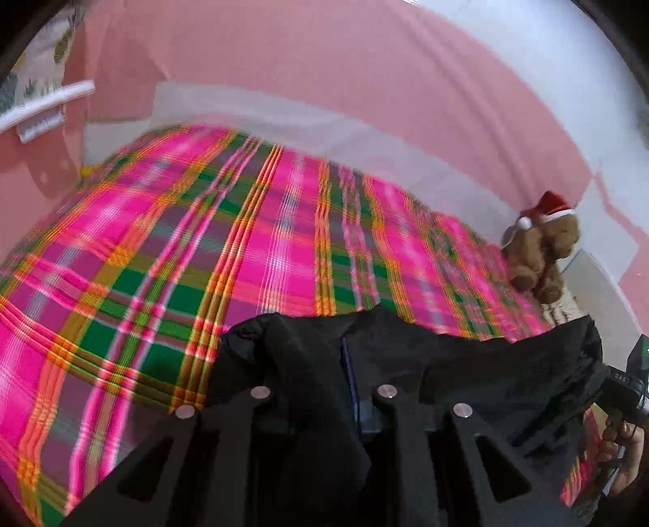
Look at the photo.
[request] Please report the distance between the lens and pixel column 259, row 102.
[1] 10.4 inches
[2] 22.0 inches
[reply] 2
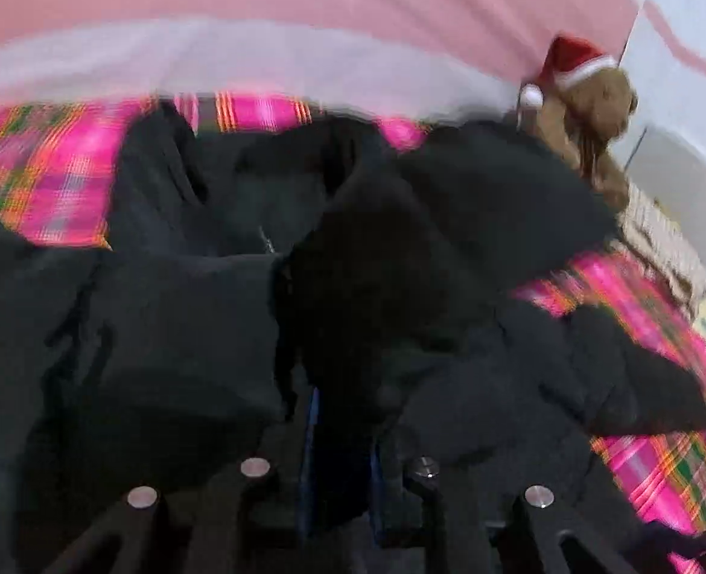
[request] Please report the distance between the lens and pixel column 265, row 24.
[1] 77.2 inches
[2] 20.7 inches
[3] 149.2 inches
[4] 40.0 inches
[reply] 2
